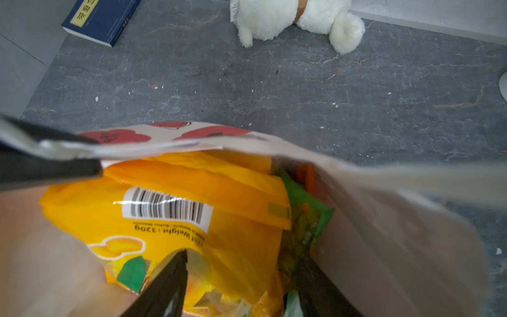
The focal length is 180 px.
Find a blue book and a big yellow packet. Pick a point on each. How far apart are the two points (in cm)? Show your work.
Blue book: at (97, 19), depth ≈ 41.5 cm
Big yellow packet: at (164, 204), depth ≈ 9.4 cm
Offset across the image ≈ 44.4 cm
Depth offset = 41.5 − 9.4 = 32.1 cm
Straight-line distance = √(offset across the image² + depth offset²) = √(44.4² + 32.1²) = 54.8 cm
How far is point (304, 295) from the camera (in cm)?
8.1
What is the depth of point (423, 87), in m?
0.346
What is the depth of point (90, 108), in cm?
37.6
